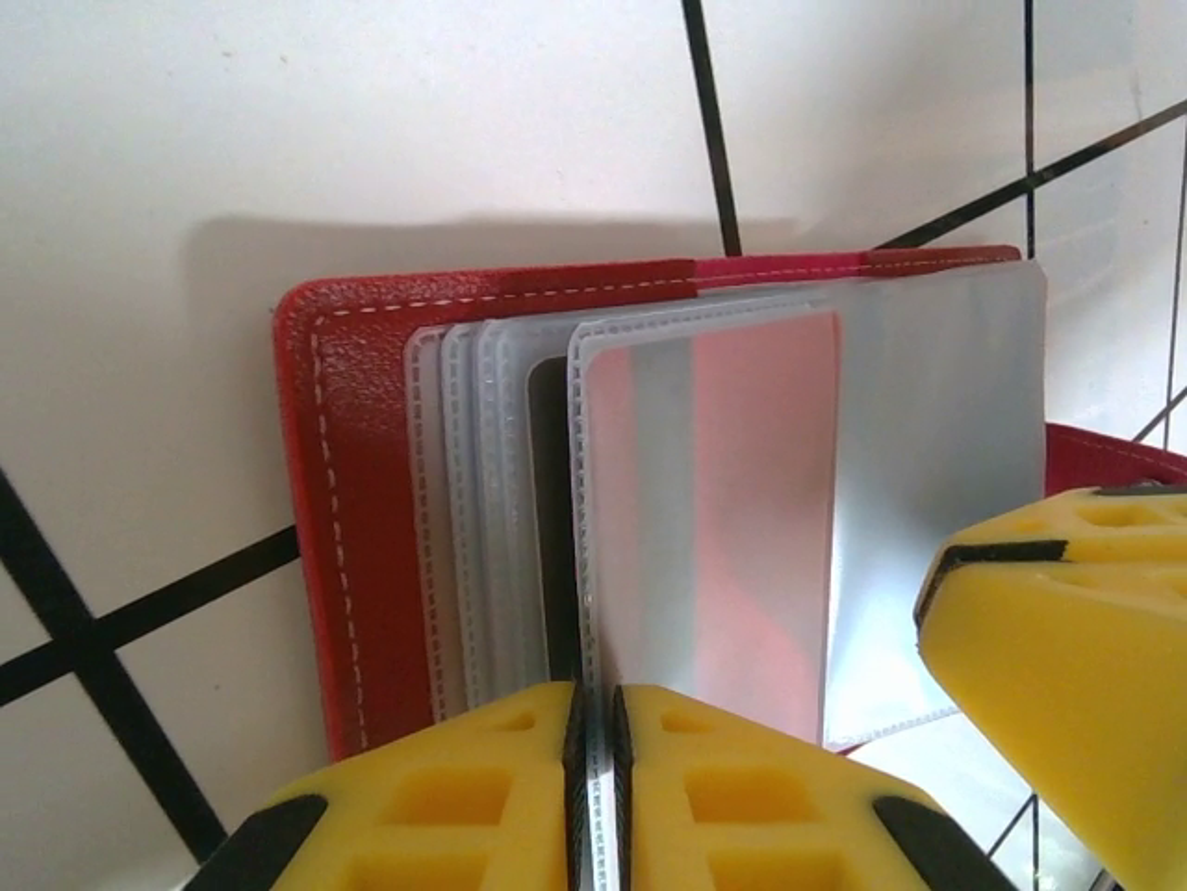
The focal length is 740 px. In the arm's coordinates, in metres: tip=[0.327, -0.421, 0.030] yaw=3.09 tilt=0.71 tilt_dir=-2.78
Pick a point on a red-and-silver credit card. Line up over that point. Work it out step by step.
Red-and-silver credit card: at (724, 502)
Spot straight below the gripper: (601, 717)
Offset right in the picture ≈ 0.022 m
Offset up in the picture ≈ 0.024 m
Picture right, in the arm's axes = (cos(yaw), sin(yaw)) = (cos(3.09), sin(3.09)) = (-0.999, 0.052)
Picture up, in the arm's axes = (-sin(yaw), cos(yaw)) = (-0.052, -0.999)
Move = offset right × picture right + offset up × picture up = 0.022 × (-0.999, 0.052) + 0.024 × (-0.052, -0.999) = (-0.023, -0.023) m
Target = tip + move = (0.327, -0.421) + (-0.023, -0.023) = (0.304, -0.444) m
Length of the move = √((-0.023)² + (-0.023)²) = 0.033 m
Lined up before the move (within 0.02 m)? 0.033 ≥ 0.02, so no
